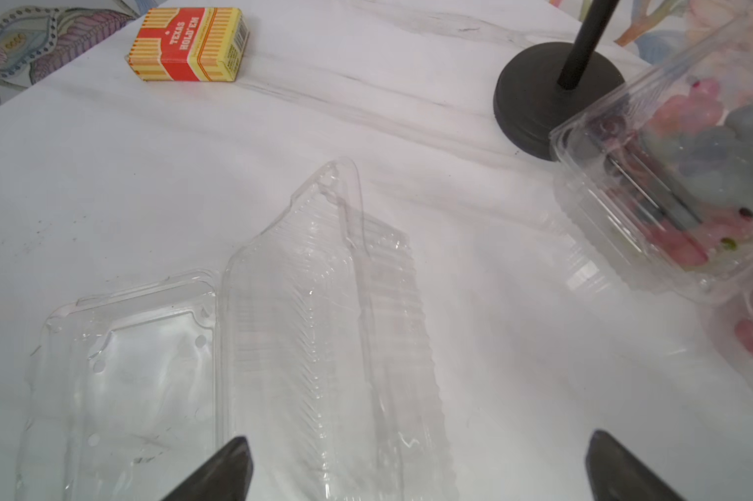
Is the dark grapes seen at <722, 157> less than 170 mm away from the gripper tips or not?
No

